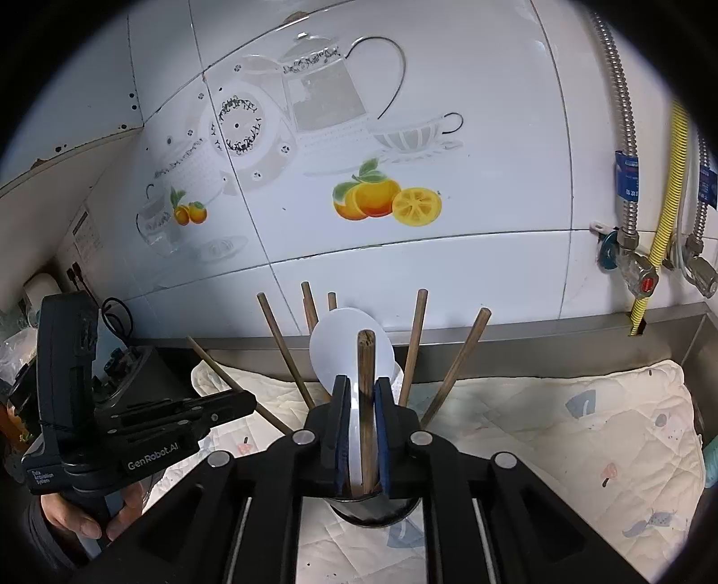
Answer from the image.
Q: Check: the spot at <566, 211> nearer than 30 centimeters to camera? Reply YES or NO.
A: YES.
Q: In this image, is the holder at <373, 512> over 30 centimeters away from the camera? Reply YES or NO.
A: NO.
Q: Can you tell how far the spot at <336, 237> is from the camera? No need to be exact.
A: About 27 centimeters.
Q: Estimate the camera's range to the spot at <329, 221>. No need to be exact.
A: About 26 centimeters.
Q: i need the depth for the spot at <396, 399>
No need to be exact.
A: About 23 centimeters.
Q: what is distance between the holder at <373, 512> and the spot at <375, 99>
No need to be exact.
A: About 37 centimeters.
